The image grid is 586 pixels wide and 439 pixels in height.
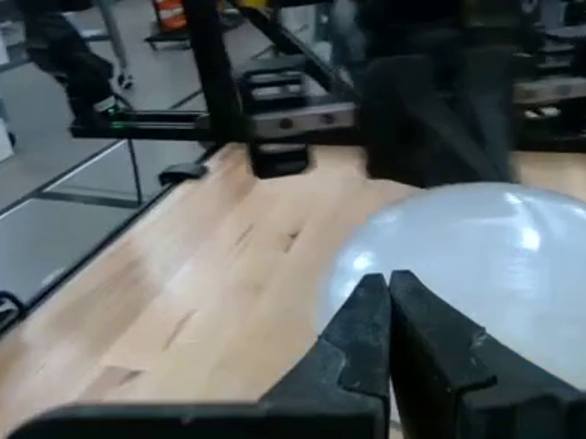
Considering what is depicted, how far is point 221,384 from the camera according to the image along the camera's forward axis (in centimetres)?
32.1

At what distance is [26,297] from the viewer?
0.436 m

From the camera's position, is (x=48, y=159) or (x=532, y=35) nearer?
(x=532, y=35)

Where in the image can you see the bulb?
(522, 286)

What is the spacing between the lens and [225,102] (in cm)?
63.6

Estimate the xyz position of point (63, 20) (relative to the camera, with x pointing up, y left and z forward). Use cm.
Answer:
(26.6, 30.4, 67.3)

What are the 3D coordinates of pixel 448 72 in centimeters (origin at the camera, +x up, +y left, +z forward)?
(6.8, -7.2, 21.7)

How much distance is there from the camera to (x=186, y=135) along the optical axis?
2.252 ft

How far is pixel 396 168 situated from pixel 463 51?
0.061 metres

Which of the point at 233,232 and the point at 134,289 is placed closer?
the point at 134,289

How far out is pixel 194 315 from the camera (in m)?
0.382

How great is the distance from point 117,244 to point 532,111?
0.385 metres

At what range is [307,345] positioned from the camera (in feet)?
1.101

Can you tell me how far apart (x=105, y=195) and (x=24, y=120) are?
140.2 cm

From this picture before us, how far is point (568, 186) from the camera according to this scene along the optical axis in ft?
1.475

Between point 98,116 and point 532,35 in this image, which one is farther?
point 98,116

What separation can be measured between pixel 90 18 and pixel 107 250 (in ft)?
12.713

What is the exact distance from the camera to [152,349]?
358mm
